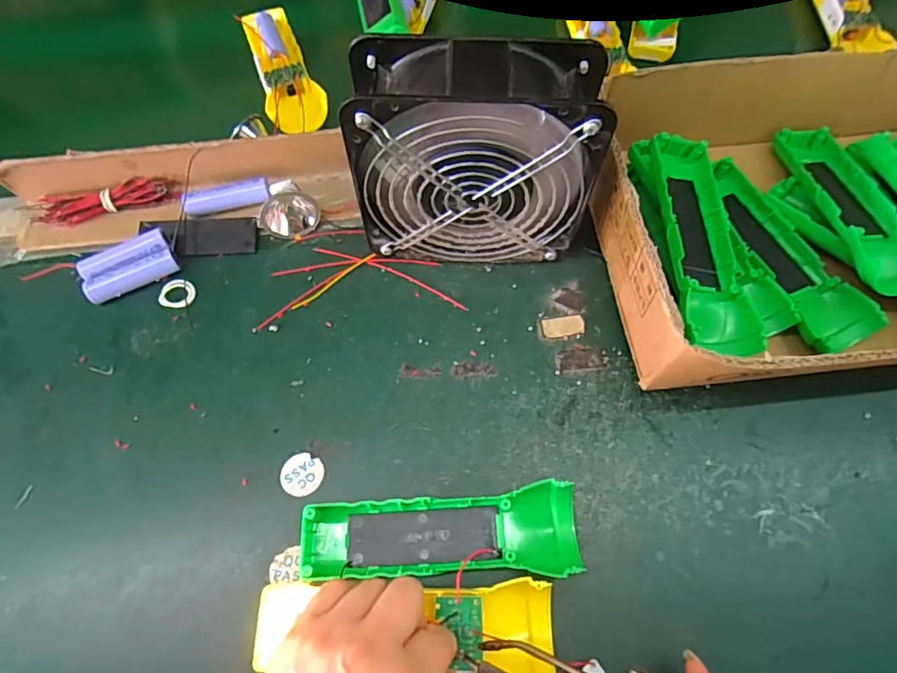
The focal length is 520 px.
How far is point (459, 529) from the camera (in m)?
0.303
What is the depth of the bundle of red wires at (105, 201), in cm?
41.6
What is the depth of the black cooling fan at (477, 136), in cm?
34.8
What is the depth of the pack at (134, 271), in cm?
39.5
